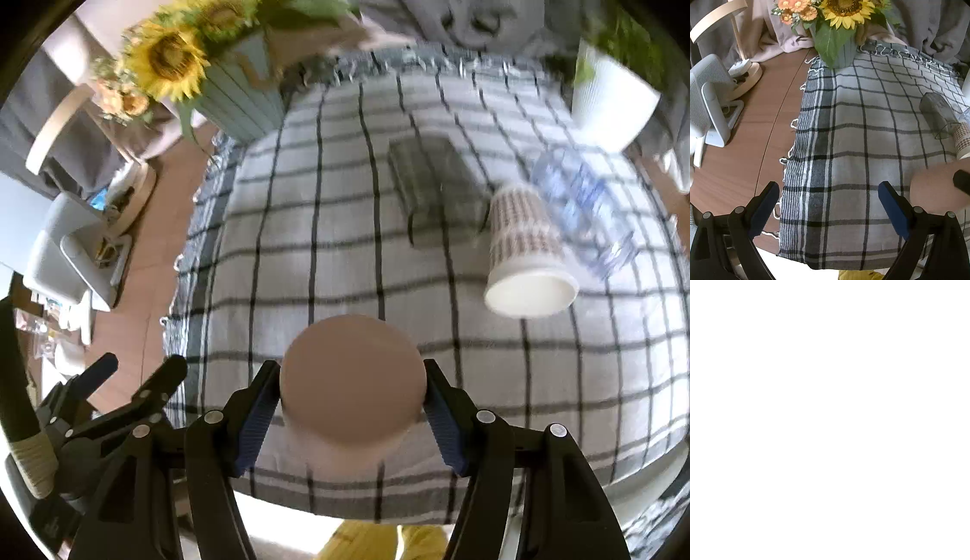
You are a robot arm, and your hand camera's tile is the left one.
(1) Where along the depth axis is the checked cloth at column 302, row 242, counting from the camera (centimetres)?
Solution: 25.0 cm.
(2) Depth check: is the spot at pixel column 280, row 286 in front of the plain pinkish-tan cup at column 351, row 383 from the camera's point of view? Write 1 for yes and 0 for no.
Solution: 0
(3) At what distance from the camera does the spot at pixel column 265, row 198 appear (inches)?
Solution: 11.1 in.
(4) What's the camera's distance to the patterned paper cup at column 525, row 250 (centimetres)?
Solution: 14.0 cm.
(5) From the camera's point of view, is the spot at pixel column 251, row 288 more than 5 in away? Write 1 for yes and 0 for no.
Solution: 1
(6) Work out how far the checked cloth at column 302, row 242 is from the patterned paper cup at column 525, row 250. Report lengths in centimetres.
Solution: 19.3 cm.
